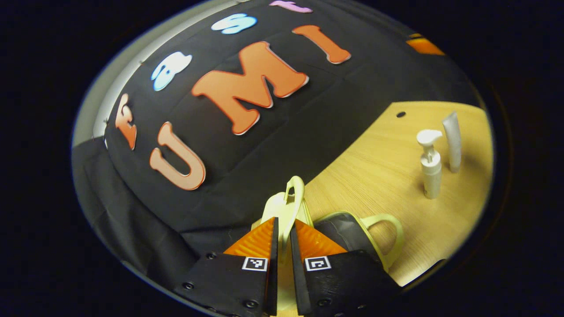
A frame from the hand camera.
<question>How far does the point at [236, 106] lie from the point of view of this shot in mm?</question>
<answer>418 mm</answer>
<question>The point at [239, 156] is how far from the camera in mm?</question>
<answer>490 mm</answer>
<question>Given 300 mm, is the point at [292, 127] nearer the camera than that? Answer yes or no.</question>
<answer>No</answer>
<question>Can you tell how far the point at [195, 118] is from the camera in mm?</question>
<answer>411 mm</answer>
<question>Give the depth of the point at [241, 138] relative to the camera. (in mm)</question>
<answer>470 mm</answer>
